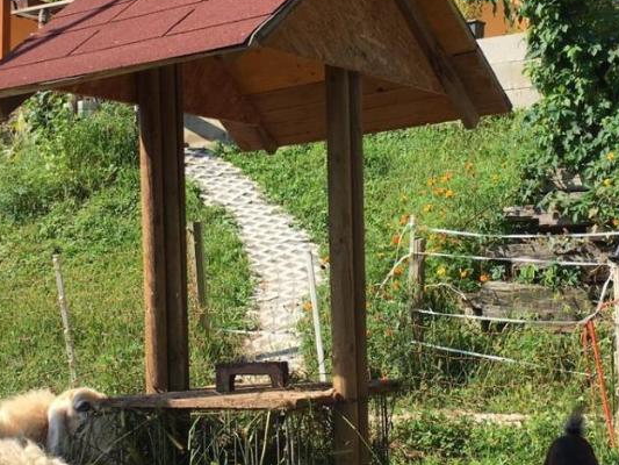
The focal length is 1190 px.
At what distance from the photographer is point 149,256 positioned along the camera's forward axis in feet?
17.6

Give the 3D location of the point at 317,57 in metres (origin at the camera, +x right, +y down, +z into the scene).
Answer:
(0.03, -0.67, 4.49)

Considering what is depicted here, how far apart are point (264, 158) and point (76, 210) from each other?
113 inches

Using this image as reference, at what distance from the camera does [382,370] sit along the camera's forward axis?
941cm

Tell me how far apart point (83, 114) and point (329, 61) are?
12431 millimetres

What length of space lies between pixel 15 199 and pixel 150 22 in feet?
36.0

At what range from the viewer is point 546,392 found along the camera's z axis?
349 inches

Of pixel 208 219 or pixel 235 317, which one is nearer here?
pixel 235 317

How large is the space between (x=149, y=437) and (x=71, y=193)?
35.1ft

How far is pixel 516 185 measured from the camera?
37.5 ft

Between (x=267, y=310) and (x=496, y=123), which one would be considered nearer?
(x=267, y=310)

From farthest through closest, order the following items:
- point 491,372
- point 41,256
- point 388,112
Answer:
point 41,256 → point 491,372 → point 388,112

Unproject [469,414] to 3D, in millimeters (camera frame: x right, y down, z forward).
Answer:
(1152, 1304, 8600)

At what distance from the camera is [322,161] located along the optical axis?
1524 centimetres

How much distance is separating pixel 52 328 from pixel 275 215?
12.5 feet

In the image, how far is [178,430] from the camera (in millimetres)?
4751

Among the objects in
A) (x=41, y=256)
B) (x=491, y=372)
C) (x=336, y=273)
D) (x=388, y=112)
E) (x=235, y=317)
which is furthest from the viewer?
(x=41, y=256)

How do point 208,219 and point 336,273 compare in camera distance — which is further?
point 208,219

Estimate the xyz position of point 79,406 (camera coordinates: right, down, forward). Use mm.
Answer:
(-993, 748, 5144)

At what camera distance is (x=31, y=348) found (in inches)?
416

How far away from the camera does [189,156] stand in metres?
16.8

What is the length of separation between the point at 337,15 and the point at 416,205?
7.12m

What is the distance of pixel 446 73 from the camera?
575cm
